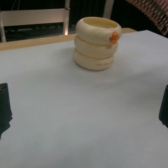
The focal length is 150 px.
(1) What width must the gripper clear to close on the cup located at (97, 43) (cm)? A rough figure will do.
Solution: Around 10 centimeters
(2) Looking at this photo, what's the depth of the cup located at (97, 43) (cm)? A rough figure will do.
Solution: Around 32 centimeters
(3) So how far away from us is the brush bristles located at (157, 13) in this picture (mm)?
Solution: Around 202 millimeters
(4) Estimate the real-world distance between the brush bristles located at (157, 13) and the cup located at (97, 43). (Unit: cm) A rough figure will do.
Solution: Around 13 centimeters
